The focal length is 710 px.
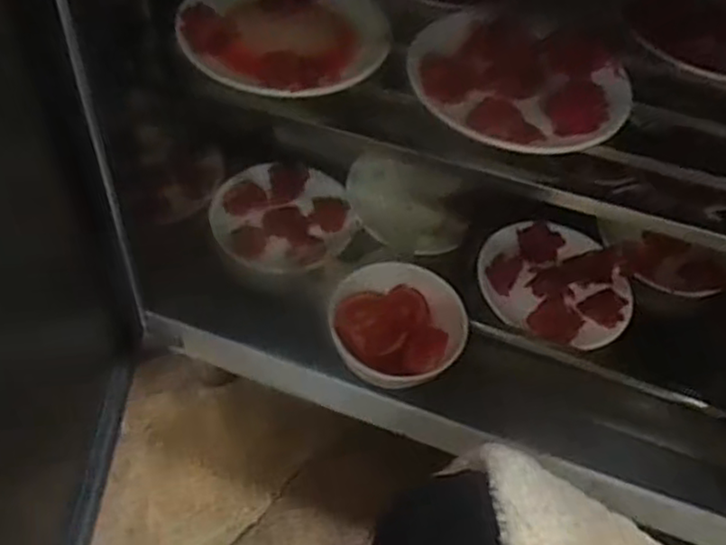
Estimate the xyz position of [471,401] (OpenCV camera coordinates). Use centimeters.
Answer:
(11.7, 14.0, 77.5)

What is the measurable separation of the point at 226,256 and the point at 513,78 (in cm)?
37.8

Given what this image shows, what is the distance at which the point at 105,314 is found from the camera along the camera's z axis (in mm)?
610

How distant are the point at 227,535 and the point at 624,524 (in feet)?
1.591

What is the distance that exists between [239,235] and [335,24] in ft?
1.069

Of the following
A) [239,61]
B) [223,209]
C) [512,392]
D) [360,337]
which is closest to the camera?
[239,61]

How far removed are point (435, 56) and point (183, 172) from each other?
1.287ft

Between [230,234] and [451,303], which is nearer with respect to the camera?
[451,303]

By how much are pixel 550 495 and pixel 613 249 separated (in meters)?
0.416

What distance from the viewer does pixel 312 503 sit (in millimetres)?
859

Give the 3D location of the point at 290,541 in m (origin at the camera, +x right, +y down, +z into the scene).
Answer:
(-0.085, 0.315, 0.826)

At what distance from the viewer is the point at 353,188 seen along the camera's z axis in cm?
88.8

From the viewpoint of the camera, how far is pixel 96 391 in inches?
25.02

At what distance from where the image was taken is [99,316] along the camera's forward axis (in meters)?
0.596

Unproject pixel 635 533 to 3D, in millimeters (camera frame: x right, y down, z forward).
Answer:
(183, 176, 487)

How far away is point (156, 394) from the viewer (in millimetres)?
920

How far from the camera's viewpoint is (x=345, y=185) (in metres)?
0.891

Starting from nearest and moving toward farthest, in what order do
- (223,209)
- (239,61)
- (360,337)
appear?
(239,61) < (360,337) < (223,209)

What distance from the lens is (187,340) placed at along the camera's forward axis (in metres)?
0.780

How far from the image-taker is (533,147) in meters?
0.524

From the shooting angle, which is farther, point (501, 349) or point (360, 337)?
point (501, 349)

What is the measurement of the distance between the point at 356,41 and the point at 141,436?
57.5cm

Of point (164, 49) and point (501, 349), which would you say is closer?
point (164, 49)
